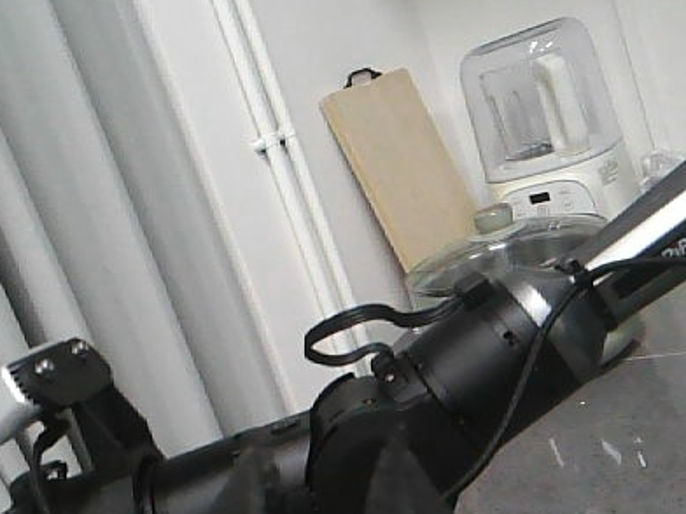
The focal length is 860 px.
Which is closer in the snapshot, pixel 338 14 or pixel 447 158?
pixel 338 14

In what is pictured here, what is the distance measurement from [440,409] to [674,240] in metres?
0.114

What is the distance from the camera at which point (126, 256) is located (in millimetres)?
874

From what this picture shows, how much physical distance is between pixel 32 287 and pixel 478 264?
0.501 metres

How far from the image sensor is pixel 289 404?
105.0 centimetres

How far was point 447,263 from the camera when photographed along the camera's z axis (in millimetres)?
1052

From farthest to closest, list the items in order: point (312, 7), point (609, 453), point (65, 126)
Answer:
point (312, 7)
point (65, 126)
point (609, 453)

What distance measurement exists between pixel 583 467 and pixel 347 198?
1.886 ft

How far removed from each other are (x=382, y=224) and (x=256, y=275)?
0.266 m

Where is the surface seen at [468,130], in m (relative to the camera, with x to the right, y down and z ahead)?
(0.224, -0.227, 1.554)

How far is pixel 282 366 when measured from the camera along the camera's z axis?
105.0 cm

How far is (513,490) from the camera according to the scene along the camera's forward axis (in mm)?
764

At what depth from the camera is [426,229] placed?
1311 millimetres

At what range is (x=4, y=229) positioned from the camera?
0.764m

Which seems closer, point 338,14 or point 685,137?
point 338,14

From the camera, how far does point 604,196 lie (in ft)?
4.110

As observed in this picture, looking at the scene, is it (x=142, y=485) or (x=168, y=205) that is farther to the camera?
(x=168, y=205)

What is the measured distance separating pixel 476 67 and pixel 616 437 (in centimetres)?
73.9

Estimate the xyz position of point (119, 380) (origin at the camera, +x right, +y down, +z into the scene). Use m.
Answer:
(-0.229, 0.126, 0.879)

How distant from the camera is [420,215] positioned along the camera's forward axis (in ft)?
4.308

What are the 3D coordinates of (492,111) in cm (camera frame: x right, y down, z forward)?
(23.7, -23.1, 137.7)

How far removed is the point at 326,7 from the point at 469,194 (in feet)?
1.337

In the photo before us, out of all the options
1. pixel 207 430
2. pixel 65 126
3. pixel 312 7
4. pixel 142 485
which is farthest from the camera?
pixel 312 7
